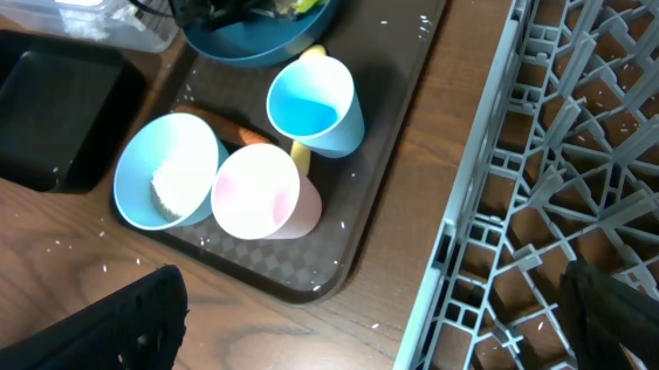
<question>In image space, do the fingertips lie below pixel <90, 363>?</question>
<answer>no</answer>
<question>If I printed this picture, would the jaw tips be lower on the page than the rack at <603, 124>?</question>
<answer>yes</answer>
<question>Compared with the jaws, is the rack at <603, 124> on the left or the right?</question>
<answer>right</answer>
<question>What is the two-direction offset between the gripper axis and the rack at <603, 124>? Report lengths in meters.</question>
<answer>0.206 metres right, 0.039 metres down</answer>
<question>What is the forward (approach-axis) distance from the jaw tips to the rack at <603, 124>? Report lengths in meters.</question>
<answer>0.241 metres</answer>
